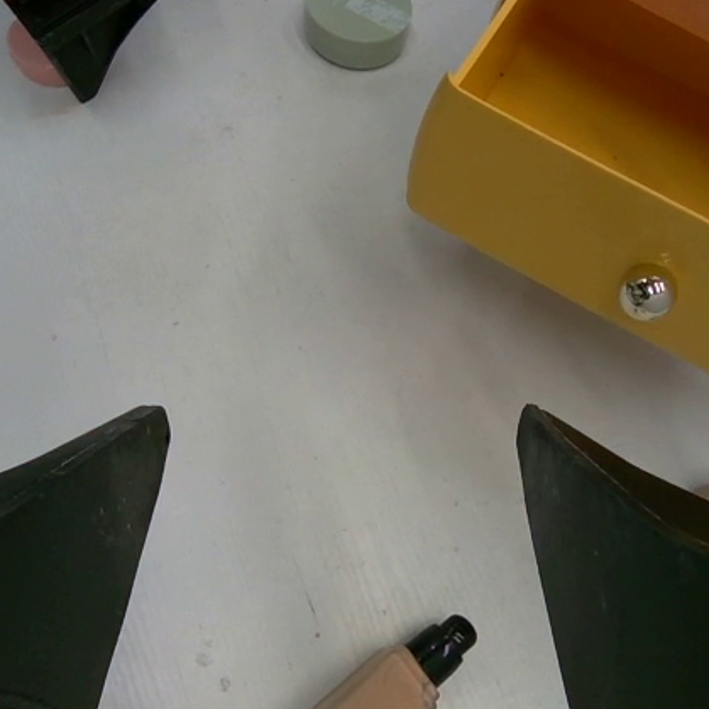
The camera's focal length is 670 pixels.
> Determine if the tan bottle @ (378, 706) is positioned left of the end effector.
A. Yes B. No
B
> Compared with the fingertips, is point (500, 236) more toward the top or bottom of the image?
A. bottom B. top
B
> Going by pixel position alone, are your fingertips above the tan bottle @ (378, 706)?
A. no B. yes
B
